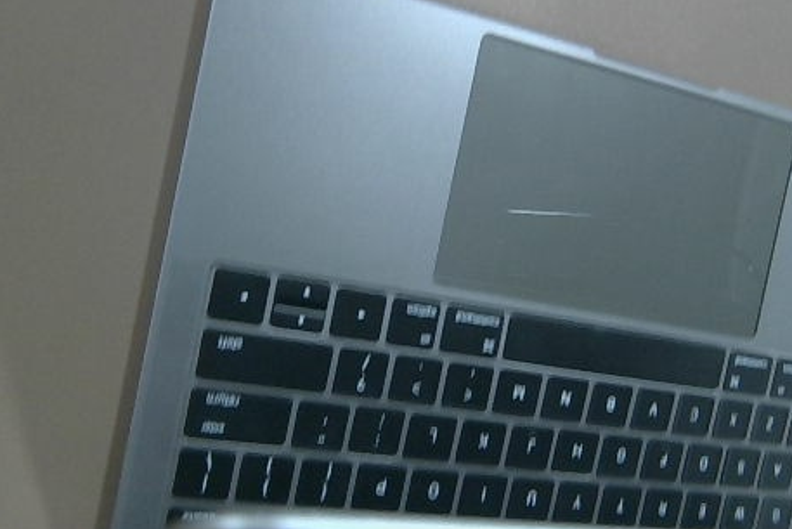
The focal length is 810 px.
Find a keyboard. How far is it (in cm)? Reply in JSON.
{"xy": [340, 396], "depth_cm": 26.1}
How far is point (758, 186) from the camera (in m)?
0.308
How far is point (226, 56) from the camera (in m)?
0.239
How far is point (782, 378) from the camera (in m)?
0.321
